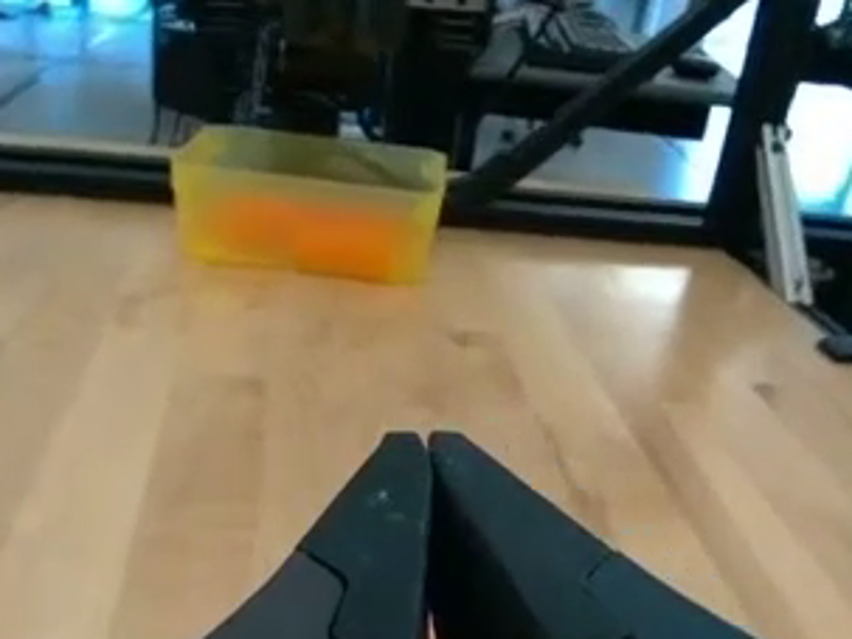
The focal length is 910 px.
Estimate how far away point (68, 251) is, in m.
0.61
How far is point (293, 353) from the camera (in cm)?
50.9
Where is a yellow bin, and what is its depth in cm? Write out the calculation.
Location: (307, 204)
Edges: (175, 189), (438, 218)
Apparent size = √((438 - 175)² + (218 - 189)²) = 265 px
Actual size ≈ 17.1 cm
Depth = focal length · actual size / apparent size = 910 · 17.1 / 265 = 58.7 cm
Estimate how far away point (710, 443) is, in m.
0.46
